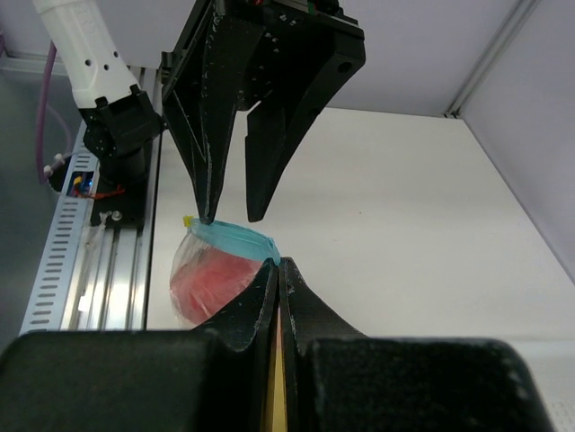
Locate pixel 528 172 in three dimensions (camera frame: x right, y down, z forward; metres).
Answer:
(0.502, -0.097, 0.724)

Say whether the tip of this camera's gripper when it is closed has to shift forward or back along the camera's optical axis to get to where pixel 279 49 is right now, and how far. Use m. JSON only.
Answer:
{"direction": "forward", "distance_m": 0.028}

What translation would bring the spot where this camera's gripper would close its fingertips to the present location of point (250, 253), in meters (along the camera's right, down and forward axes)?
(-0.016, -0.002, 0.038)

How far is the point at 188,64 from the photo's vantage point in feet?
0.59

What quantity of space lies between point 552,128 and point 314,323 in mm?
809

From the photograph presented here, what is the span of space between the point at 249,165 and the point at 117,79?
0.28 metres

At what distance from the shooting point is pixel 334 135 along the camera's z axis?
2.380 ft

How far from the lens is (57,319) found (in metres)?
0.40

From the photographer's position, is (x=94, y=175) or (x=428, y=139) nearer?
(x=94, y=175)

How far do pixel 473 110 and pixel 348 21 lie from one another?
0.83 m

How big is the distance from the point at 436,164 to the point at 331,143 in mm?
232

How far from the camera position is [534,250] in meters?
0.65

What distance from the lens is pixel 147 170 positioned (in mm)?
550

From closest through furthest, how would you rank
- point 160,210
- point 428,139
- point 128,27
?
point 160,210 → point 128,27 → point 428,139

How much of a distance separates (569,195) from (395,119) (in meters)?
0.37

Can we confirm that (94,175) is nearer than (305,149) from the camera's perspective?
Yes

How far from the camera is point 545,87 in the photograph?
692mm

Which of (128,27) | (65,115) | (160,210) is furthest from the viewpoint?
(128,27)

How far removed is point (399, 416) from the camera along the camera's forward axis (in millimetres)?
30

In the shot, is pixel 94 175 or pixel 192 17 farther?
pixel 94 175

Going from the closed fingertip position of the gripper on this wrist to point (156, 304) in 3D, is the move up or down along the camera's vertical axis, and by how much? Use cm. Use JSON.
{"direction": "down", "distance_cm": 8.7}

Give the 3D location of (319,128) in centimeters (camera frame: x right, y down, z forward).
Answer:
(6.6, -18.8, 72.9)

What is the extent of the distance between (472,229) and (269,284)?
25.01 inches

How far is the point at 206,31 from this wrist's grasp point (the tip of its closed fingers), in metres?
0.11

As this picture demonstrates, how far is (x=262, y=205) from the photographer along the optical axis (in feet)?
0.74

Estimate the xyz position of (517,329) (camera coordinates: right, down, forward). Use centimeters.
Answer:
(35.1, 16.9, 53.2)

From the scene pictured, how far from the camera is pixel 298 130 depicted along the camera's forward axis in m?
0.20
